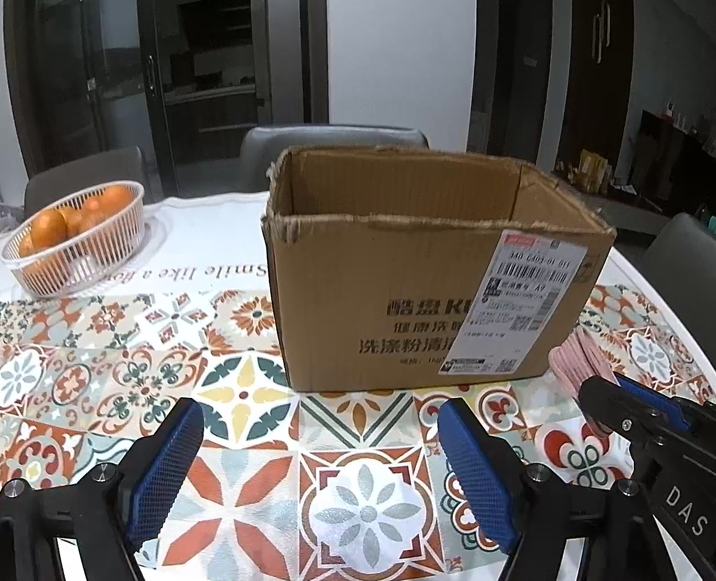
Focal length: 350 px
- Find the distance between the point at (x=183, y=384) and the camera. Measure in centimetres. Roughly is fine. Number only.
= 26
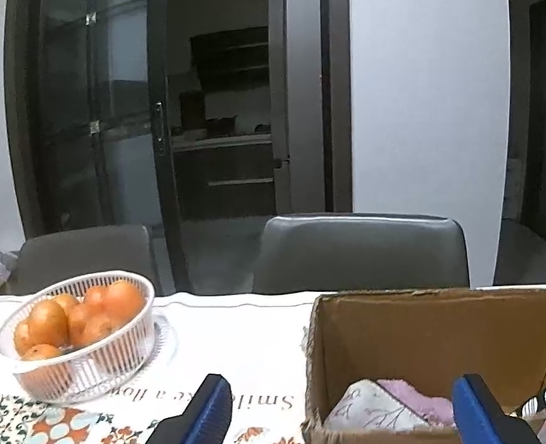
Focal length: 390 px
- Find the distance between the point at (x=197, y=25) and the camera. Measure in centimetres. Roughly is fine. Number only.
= 328
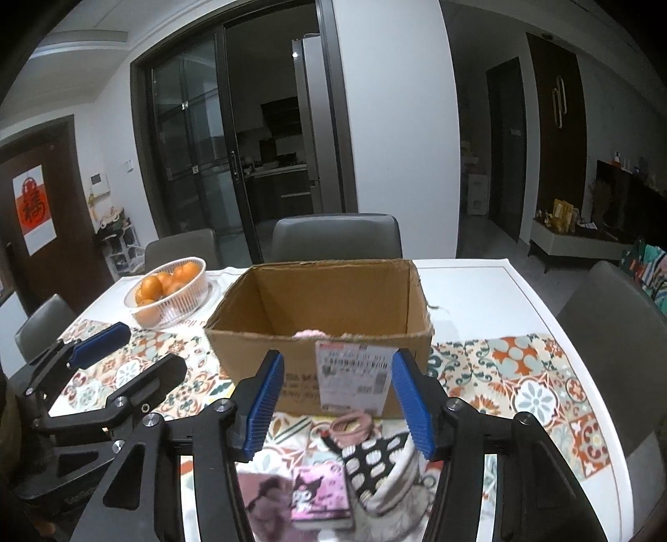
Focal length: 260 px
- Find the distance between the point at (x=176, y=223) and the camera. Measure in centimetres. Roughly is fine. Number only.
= 174
